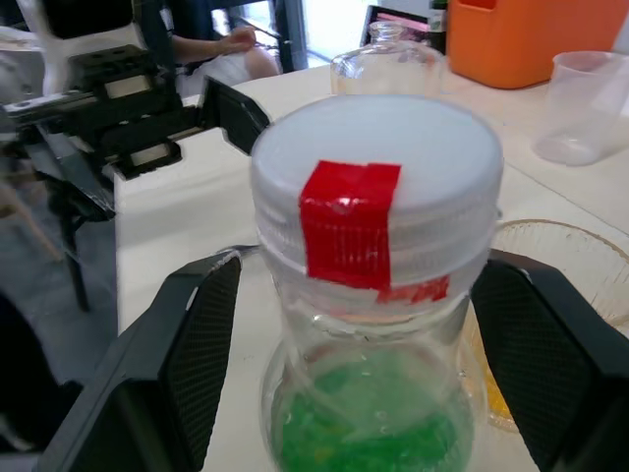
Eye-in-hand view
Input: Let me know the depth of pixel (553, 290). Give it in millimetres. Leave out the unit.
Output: 68
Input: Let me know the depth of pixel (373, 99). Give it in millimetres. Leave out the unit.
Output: 76
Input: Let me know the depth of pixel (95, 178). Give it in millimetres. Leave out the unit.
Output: 144
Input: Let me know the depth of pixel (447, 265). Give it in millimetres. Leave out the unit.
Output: 60
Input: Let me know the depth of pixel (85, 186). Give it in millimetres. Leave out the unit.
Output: 136
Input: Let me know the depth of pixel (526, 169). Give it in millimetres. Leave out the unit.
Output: 389
